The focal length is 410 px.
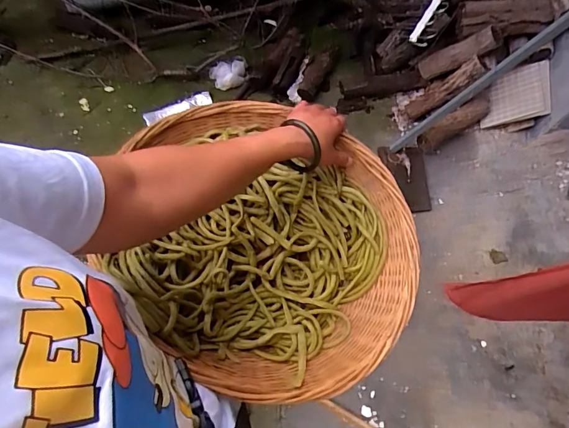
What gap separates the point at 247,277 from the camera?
607 mm

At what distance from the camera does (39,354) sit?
0.21 metres

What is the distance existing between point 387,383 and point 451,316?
329 millimetres

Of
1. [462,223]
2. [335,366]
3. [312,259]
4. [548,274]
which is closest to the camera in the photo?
[335,366]

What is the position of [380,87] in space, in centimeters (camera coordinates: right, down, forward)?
(42.4, -55.9, 181.6)

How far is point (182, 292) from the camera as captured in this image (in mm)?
551

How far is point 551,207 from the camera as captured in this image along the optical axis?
164.8 cm

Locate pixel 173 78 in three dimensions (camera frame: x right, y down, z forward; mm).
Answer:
(-550, -674, 2039)

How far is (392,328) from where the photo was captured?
52.7 centimetres

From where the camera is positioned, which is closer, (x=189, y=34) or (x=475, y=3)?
(x=475, y=3)

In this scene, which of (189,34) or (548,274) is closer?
(548,274)

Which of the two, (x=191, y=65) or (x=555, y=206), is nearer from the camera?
(x=555, y=206)

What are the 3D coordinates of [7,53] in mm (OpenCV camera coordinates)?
(-1431, -828, 2119)

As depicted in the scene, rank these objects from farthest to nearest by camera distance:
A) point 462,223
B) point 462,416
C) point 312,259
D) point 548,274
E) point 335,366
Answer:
point 462,223
point 462,416
point 548,274
point 312,259
point 335,366

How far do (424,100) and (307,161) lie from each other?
140.7 centimetres

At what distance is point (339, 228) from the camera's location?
61.8 cm

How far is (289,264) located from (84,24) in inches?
83.91

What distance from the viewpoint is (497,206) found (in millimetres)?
1717

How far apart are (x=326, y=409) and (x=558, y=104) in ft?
4.74

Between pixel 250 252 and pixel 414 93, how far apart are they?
1.48 meters

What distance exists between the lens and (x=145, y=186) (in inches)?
15.52

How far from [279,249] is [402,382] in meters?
1.00

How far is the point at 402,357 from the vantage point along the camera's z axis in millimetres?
1411
